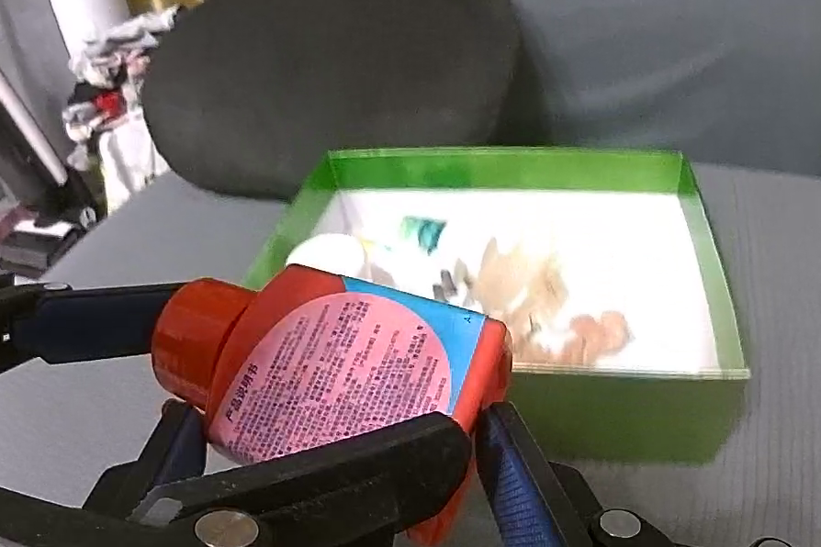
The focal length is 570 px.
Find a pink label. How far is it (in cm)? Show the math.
Pixel: (353, 365)
Endpoints: (225, 397), (440, 339)
Size in pixels = √((440 − 225)² + (397 − 339)²) = 223 px
Real size ≈ 4.6 cm
Distance = focal length × real size ÷ size in pixels = 570 × 4.6 ÷ 223 = 11.8 cm
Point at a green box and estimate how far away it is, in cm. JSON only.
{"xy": [623, 415], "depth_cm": 22.5}
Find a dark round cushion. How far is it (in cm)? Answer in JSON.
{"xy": [347, 42], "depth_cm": 47.0}
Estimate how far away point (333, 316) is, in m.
0.118
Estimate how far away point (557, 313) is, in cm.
31.5
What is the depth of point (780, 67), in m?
0.403
